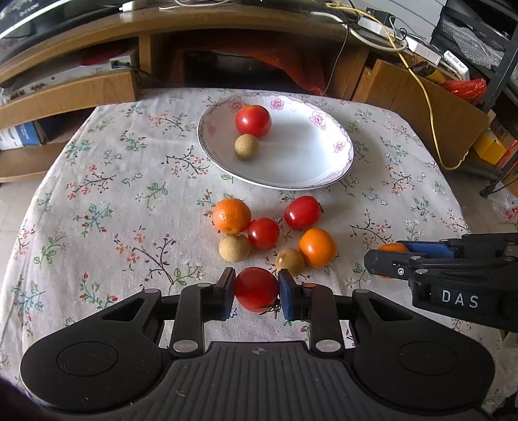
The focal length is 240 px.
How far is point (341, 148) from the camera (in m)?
0.279
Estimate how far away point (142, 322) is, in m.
0.068
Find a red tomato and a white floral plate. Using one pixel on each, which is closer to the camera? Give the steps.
Red tomato: at (252, 119), depth ≈ 26.5 cm
White floral plate: at (306, 151), depth ≈ 29.5 cm
Compare the depths: 26.5 < 29.5
Answer: red tomato
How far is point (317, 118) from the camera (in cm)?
31.1
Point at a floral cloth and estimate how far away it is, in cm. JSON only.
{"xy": [117, 221], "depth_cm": 20.8}
